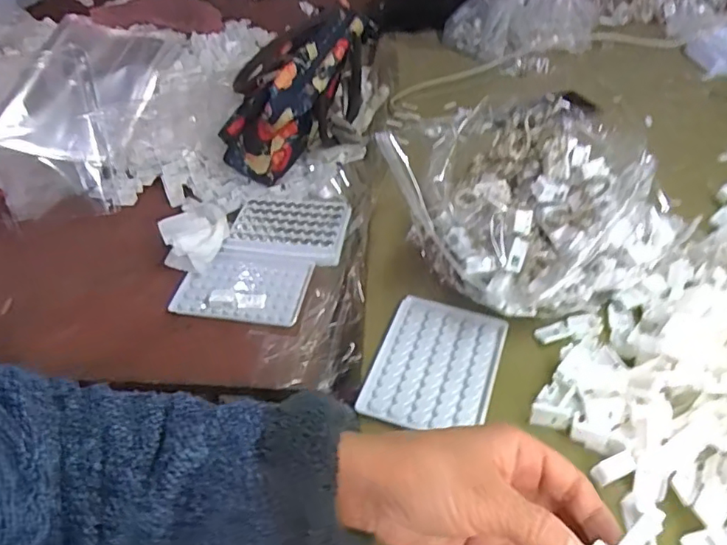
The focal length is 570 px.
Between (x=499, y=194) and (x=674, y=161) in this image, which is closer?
(x=499, y=194)

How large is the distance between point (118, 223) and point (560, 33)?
0.741 metres

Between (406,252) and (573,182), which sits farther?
(406,252)

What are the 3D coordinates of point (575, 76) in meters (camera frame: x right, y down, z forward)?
(0.320, -0.296, 0.864)

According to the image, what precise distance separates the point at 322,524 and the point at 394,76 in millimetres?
757

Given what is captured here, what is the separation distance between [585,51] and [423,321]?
669 millimetres

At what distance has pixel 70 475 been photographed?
0.318 meters

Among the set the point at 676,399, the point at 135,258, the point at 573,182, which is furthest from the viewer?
the point at 135,258

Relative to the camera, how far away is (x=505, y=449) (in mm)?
302

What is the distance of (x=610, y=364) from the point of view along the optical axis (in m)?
0.442

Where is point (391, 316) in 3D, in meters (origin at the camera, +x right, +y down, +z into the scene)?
(0.025, 0.039, 0.506)

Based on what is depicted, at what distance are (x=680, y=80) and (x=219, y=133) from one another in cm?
68.5

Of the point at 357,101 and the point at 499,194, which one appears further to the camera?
the point at 357,101

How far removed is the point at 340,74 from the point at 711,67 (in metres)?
0.573

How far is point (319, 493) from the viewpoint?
282 millimetres

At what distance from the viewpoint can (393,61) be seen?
37.48 inches

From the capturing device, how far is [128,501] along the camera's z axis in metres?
0.312

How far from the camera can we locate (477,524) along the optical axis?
277 mm

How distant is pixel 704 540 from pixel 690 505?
20 mm

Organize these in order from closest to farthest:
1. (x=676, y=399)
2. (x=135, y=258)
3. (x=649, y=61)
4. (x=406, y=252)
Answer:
(x=676, y=399) < (x=406, y=252) < (x=135, y=258) < (x=649, y=61)

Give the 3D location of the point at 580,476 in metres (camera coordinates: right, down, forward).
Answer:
(0.116, 0.109, 0.305)

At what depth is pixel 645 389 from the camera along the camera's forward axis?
16.01 inches

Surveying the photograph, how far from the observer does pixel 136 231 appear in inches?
25.47
